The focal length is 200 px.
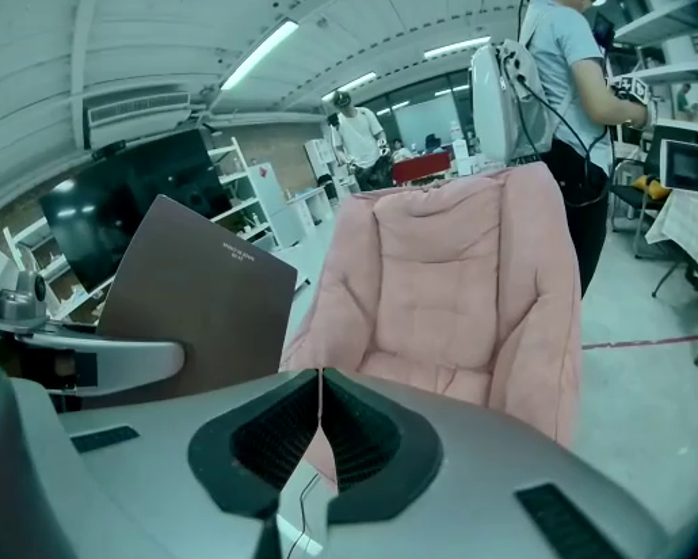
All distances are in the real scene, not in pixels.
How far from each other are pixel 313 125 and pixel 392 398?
647.2 centimetres

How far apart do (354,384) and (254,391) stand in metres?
0.045

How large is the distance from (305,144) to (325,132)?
80.8 cm

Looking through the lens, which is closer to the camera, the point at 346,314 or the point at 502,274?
the point at 502,274

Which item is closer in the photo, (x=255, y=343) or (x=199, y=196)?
(x=255, y=343)

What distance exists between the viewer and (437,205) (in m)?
0.519

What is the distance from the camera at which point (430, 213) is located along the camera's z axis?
534 mm

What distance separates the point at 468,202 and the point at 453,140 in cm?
490.5

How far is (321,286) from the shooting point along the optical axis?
1.978 feet

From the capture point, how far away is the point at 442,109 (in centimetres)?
370.2

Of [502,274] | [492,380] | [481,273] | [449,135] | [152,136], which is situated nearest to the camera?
[492,380]

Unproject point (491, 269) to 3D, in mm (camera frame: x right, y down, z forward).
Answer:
(364, -22, 480)

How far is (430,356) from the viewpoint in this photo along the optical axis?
544mm

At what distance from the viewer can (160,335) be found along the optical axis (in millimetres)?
108

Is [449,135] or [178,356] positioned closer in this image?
[178,356]

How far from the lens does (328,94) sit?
11.736 feet

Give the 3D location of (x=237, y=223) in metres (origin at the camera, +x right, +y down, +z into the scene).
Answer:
(-1.791, -0.914, 2.948)

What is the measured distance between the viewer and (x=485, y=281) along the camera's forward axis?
486 millimetres

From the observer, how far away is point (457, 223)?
0.503 meters

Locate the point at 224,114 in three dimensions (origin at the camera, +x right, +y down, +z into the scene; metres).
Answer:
(-1.937, -2.676, 2.352)

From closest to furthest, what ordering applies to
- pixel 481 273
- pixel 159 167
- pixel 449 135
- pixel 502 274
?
pixel 502 274
pixel 481 273
pixel 159 167
pixel 449 135

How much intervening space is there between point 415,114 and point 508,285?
539.1 centimetres

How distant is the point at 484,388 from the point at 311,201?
4371 mm
